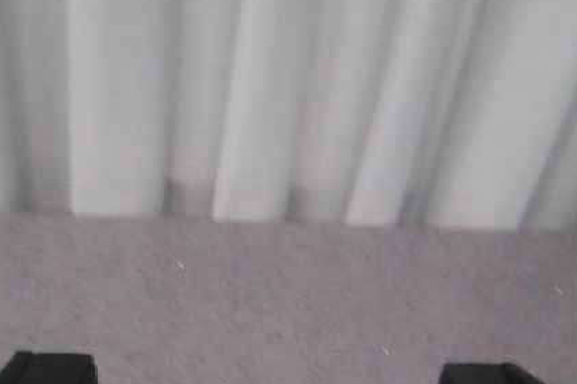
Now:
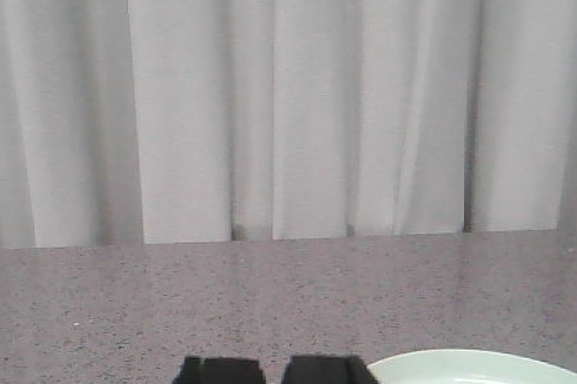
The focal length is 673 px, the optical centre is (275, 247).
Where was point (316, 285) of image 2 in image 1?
[252, 303]
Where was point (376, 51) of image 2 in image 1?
[354, 27]
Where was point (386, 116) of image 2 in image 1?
[355, 99]
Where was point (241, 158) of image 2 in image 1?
[184, 125]
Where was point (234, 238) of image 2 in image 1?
[168, 207]
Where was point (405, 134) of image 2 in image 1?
[373, 120]
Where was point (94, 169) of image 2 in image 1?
[8, 118]
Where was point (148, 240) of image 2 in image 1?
[71, 203]
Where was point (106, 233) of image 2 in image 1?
[23, 186]
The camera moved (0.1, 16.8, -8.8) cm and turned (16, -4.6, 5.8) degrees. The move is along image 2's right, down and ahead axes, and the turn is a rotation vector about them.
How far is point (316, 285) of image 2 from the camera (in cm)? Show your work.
In image 1: (252, 303)
Lens distortion: small
Without the rotation = (252, 303) rotated by (-16, 4.6, -5.8) degrees = (323, 501)
Parallax in y = 501 - 285 = 216 px
Pixels from centre = 501 - 247 = 254 px
Depth = (focal length * move down - pixels from centre * move ahead) / parallax = (673 * 16.8 - 254 * (-8.8)) / 216 = (11306.4 - (-2235.2)) / 216 = 13541.6 / 216 = 62.7 cm
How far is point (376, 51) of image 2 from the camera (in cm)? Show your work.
In image 1: (354, 27)
Lens distortion: small
Without the rotation = (354, 27) rotated by (-16, 4.6, -5.8) degrees = (392, 212)
Parallax in y = 212 - 51 = 161 px
Pixels from centre = 212 - 247 = -35 px
Depth = (focal length * move down - pixels from centre * move ahead) / parallax = (673 * 16.8 - (-35) * (-8.8)) / 161 = (11306.4 - 308) / 161 = 10998.4 / 161 = 68.3 cm
